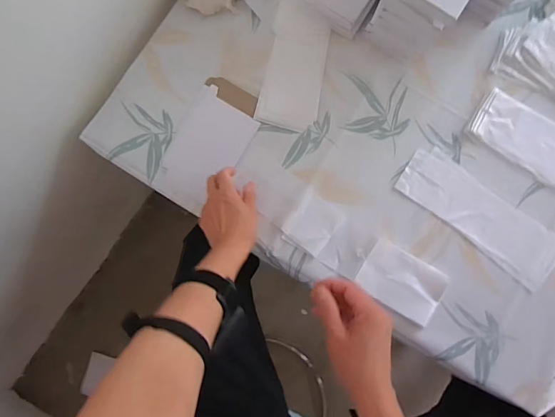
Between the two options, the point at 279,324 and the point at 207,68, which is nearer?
the point at 207,68

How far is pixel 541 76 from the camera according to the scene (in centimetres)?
60.8

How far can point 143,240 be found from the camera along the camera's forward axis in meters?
1.010

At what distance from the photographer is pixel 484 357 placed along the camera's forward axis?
57.0cm

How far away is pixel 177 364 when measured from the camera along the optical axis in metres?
0.347

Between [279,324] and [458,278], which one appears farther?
[279,324]

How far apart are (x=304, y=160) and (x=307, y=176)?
0.026 metres

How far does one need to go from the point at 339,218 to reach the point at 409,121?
186mm

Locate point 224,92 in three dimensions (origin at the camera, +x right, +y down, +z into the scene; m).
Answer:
(-0.082, -0.179, 0.616)

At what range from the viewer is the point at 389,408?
0.365m

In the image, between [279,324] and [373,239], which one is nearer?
[373,239]

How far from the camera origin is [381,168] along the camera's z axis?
0.604 metres

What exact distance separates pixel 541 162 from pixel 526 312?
0.224 m

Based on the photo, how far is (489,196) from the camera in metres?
0.599

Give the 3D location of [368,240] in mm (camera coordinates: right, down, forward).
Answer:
(133, 46, 583)

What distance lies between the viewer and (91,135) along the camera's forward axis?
603 mm

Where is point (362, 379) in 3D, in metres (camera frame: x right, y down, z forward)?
(0.080, 0.160, 0.373)

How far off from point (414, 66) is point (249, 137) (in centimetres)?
27.8

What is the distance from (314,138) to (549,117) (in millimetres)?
357

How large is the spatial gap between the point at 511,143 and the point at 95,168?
705 mm

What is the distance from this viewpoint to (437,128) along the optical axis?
610 mm
